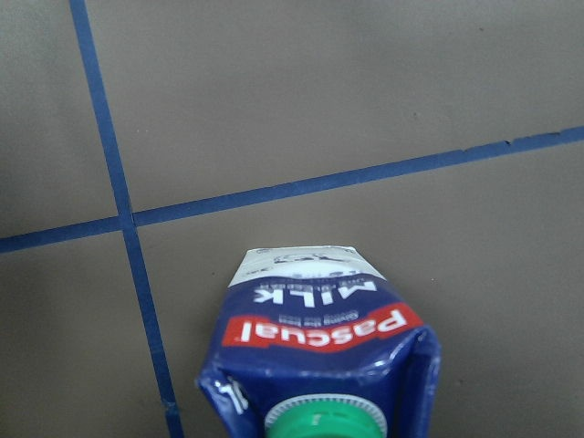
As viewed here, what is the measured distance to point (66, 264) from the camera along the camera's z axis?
28.9 cm

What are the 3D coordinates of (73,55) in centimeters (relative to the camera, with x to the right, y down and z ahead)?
(-14.3, -10.9, 27.6)

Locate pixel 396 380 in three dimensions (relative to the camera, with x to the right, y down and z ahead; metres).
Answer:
(0.028, 0.043, 0.114)

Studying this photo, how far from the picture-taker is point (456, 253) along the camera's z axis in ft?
0.974

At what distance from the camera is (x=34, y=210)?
11.22 inches

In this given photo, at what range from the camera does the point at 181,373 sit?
0.980ft

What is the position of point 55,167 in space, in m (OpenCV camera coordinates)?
(-0.158, -0.036, 0.283)

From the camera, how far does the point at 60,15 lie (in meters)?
0.274

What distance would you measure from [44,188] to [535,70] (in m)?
0.340

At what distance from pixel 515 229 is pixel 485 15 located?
146 millimetres

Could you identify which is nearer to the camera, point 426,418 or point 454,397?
point 426,418

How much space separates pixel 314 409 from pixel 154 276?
21.2 cm

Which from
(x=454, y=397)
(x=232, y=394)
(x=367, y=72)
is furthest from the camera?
(x=454, y=397)

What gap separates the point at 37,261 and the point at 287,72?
21.2 centimetres

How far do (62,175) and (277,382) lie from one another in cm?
24.1

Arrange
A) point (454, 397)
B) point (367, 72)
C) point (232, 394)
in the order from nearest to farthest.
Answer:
1. point (232, 394)
2. point (367, 72)
3. point (454, 397)

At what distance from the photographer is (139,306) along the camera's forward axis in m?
0.293

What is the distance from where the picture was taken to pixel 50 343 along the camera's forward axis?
0.294 m

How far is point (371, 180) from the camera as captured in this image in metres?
0.290

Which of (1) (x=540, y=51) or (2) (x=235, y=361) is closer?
(2) (x=235, y=361)

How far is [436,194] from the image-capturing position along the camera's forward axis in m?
0.293

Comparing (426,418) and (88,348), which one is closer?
(426,418)

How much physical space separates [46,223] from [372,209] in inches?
8.73
